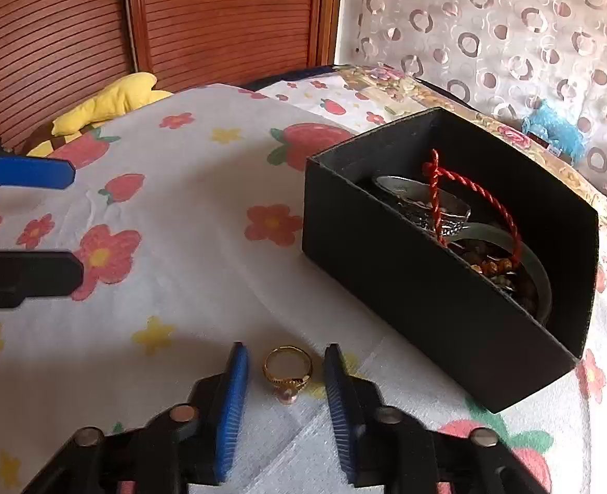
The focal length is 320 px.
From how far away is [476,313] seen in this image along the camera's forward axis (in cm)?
9.5

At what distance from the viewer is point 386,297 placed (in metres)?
0.129

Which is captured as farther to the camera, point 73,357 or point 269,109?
point 269,109

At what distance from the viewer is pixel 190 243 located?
0.164 metres

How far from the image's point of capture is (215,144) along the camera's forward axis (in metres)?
0.236

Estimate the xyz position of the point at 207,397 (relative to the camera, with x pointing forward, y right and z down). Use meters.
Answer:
(0.080, -0.027, 0.042)

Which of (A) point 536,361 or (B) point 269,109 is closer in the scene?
(A) point 536,361

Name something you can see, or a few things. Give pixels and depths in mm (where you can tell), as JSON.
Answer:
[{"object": "silver bangle", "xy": [423, 200]}, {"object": "strawberry-print blanket", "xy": [163, 288], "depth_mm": 143}, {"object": "black box", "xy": [439, 283], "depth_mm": 103}, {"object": "red cord bracelet", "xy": [454, 190]}, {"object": "gold ring", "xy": [288, 366]}]

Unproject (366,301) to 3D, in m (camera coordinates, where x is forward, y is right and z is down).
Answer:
(0.141, 0.029, 0.024)

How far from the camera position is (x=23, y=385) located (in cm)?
9.7

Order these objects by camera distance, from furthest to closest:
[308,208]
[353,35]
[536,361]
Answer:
[353,35] > [308,208] > [536,361]

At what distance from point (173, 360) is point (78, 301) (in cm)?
6.6

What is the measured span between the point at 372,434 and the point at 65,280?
0.343ft

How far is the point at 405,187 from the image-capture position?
182mm

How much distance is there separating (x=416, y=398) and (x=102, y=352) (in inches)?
5.43

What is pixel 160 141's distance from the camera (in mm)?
240

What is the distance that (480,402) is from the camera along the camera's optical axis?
111 millimetres

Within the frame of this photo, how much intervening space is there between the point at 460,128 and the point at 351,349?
5.92 inches
